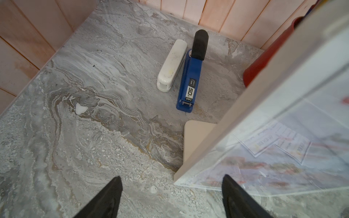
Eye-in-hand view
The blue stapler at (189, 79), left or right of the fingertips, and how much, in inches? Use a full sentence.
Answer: With respect to the gripper tips, the lateral displacement of the blue stapler at (189, 79) is 1.2in right.
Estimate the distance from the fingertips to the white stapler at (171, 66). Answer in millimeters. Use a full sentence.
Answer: The straight-line distance between the gripper tips and the white stapler at (171, 66) is 184mm.
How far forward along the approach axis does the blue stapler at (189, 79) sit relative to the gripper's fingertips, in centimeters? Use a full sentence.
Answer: Measured along the approach axis, the fingertips are short of the blue stapler at (189, 79) by 15.7cm.
